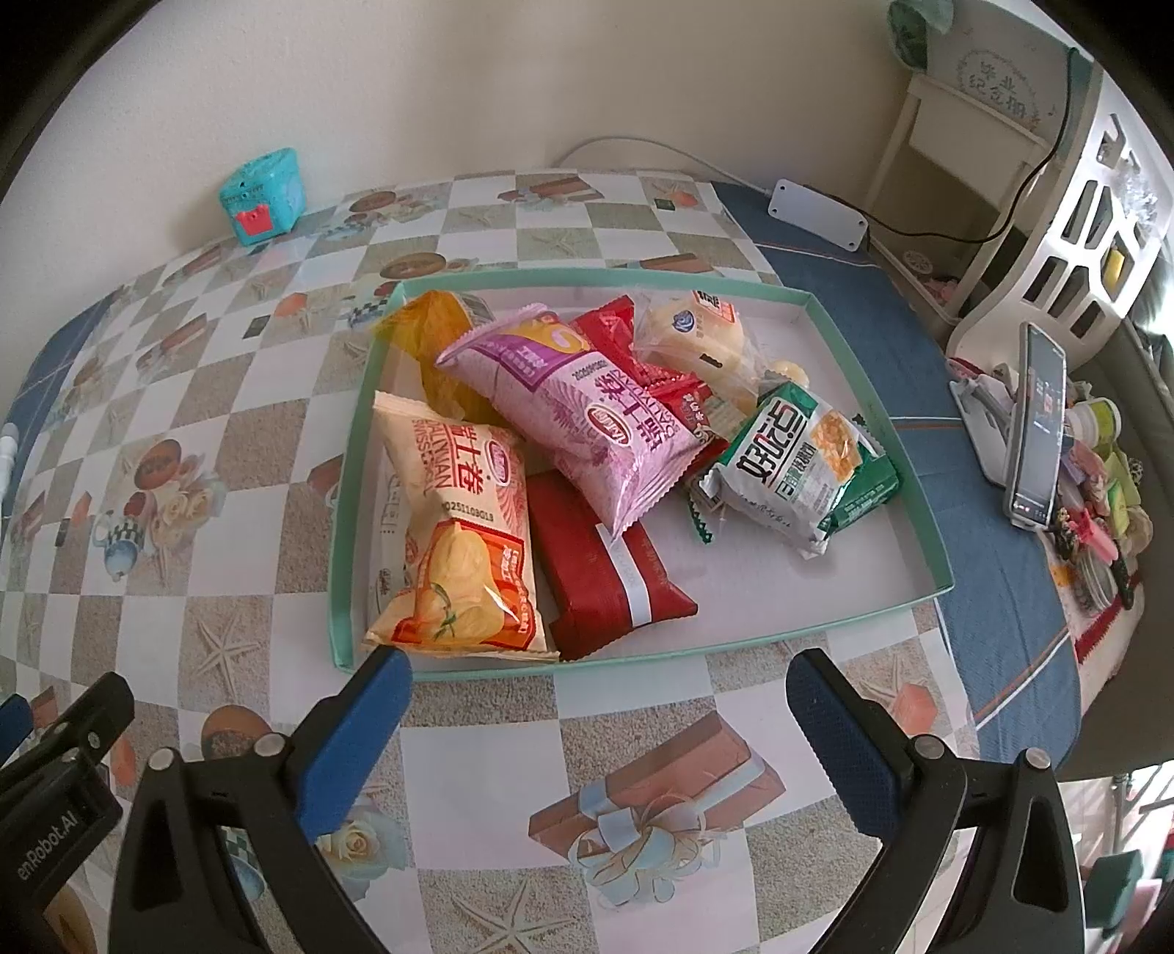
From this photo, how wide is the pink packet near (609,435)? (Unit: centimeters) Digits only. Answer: 4.2
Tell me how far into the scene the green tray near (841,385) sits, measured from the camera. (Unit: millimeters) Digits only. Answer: 264
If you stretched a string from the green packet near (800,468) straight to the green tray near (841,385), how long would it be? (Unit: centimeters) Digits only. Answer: 14.1
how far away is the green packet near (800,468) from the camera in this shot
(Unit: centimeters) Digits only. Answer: 17.2
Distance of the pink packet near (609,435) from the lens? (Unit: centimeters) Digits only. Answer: 15.2
